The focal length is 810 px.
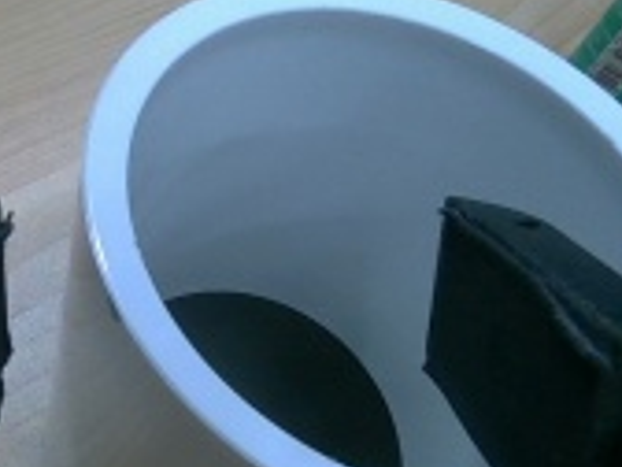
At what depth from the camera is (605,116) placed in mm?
131

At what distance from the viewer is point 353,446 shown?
0.17 metres

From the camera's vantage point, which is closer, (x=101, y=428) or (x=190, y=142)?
(x=101, y=428)

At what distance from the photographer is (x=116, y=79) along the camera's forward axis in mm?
102

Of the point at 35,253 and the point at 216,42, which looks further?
the point at 35,253

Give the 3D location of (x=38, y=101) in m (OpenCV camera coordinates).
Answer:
(-0.076, -0.037, 0.216)

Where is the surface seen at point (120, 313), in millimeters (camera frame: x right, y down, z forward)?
(-20, 9, 84)

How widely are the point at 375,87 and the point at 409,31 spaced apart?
0.01 meters

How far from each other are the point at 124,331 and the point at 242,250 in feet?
0.28

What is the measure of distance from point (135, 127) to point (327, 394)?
9.5 centimetres

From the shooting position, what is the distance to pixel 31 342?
0.18 metres

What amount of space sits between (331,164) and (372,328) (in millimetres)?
41

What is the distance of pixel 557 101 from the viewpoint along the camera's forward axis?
132mm

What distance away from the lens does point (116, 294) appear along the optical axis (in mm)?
85

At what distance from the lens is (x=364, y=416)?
0.583ft

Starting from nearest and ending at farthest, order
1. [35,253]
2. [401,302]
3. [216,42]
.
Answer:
[216,42] → [401,302] → [35,253]

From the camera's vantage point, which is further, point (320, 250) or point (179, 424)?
point (320, 250)

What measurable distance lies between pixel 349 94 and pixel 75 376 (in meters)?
0.07

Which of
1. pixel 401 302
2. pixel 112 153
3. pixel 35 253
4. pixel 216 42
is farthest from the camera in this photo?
pixel 35 253

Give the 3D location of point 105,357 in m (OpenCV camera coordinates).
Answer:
(-0.024, 0.015, 0.093)

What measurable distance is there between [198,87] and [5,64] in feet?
0.41

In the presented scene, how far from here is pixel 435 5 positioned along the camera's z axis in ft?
0.44

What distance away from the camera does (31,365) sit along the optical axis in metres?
0.17
